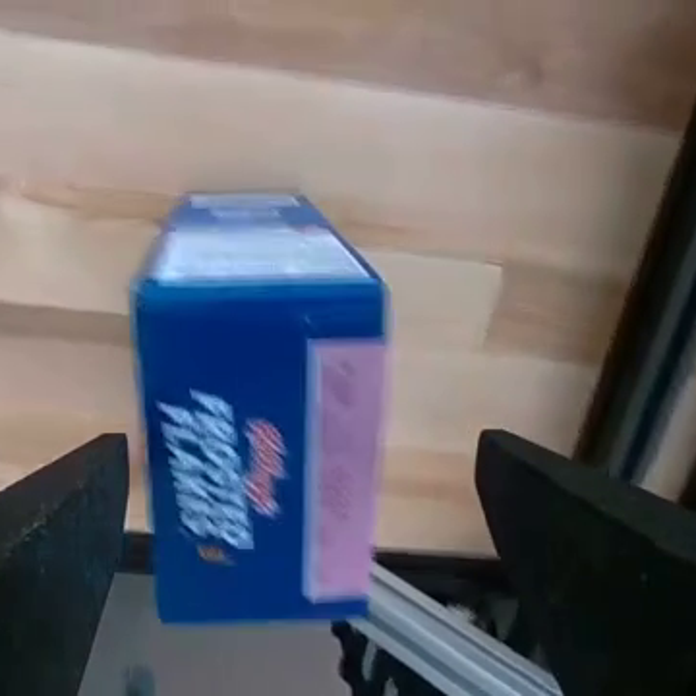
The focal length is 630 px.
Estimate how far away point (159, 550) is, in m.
0.12
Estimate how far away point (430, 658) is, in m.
0.25
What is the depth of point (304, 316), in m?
0.11
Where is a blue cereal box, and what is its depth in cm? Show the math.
Position in the image: (258, 395)
Edge pixels: (140, 408), (381, 408)
Size in pixels = 381 - 140 = 241 px
Real size ≈ 4.3 cm
Distance from the camera = focal length * real size / size in pixels = 630 * 4.3 / 241 = 11.2 cm
